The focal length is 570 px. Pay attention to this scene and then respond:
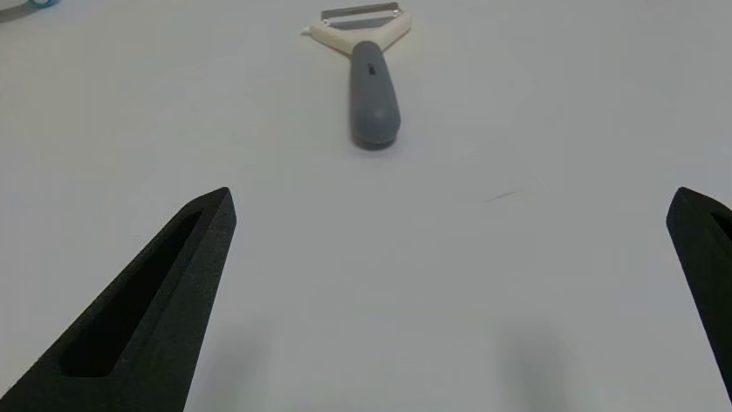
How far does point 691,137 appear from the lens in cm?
26.1

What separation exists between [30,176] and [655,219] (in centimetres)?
27.8

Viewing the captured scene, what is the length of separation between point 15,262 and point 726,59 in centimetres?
37.5

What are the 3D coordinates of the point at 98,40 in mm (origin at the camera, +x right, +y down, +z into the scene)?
(-177, -109, 388)

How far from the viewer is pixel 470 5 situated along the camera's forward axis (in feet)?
1.310

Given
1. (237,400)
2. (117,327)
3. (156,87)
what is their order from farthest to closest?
(156,87), (237,400), (117,327)

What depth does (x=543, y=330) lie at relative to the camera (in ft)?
0.613

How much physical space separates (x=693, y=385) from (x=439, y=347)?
8.0 centimetres

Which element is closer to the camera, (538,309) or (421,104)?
(538,309)

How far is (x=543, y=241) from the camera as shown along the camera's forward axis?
0.712 ft

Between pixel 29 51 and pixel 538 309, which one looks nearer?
pixel 538 309

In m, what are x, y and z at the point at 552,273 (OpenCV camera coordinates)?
(0.070, 0.025, 0.205)

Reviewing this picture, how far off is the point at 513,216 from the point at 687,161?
0.294 ft

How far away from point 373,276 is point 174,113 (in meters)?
0.161

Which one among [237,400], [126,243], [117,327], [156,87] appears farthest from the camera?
[156,87]

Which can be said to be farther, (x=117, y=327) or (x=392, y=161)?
(x=392, y=161)

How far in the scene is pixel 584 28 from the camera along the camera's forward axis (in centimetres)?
36.1

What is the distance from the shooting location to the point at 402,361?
182 mm

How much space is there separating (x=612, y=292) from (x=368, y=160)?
0.400 ft

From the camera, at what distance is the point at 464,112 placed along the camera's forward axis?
289mm

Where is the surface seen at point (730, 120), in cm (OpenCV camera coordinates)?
(18.1, -4.2, 26.9)

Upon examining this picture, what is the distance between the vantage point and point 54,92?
1.097 ft

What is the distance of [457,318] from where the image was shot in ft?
0.634
